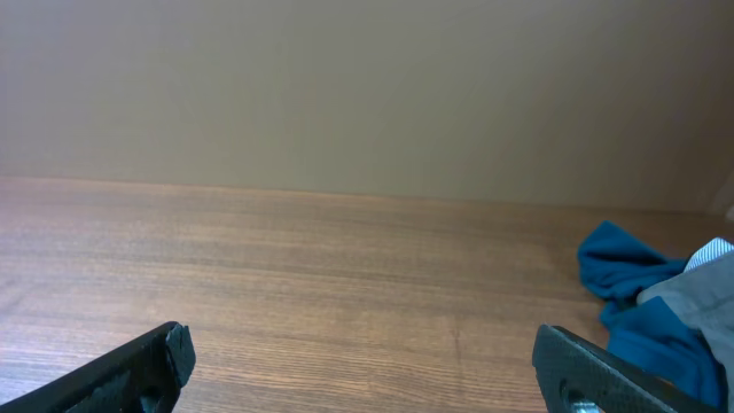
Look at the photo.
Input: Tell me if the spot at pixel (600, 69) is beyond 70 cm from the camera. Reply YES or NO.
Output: NO
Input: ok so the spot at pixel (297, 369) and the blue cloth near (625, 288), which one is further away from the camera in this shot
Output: blue cloth near (625, 288)
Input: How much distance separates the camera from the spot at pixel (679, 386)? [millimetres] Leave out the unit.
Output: 296
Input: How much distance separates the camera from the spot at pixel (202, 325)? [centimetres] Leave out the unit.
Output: 35.1
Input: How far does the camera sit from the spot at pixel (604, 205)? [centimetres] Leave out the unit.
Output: 61.1
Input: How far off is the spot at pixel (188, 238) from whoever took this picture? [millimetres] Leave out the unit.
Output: 492
